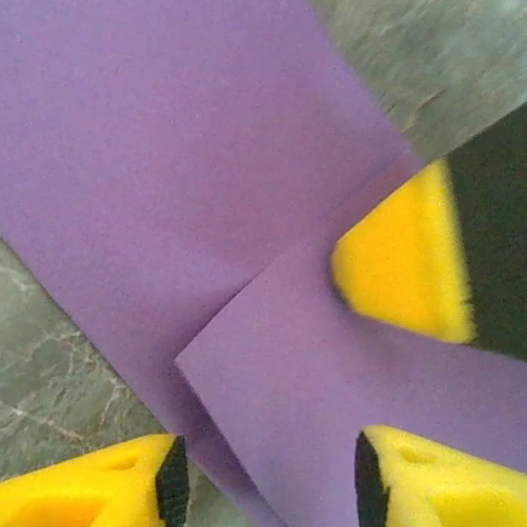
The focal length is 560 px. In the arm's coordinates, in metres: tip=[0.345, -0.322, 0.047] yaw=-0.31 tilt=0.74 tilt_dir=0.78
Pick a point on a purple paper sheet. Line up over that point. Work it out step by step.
Purple paper sheet: pixel (287, 369)
Spot straight below the gripper: (210, 435)
Error right in the image ≈ 0.019 m
Error up in the image ≈ 0.014 m
Image right, in the arm's axes = (cos(yaw), sin(yaw)) = (cos(-0.31), sin(-0.31)) = (0.952, -0.305)
Image up, in the arm's axes = (-sin(yaw), cos(yaw)) = (0.305, 0.952)
Move = error right * image right + error up * image up = 0.019 * (0.952, -0.305) + 0.014 * (0.305, 0.952) = (0.022, 0.008) m
Goal = tip + move = (0.345, -0.322) + (0.022, 0.008) = (0.367, -0.314) m
Length of the move = sqrt(0.022^2 + 0.008^2) = 0.023 m
Already lined up (within 0.02 m)? 0.023 >= 0.02, so no
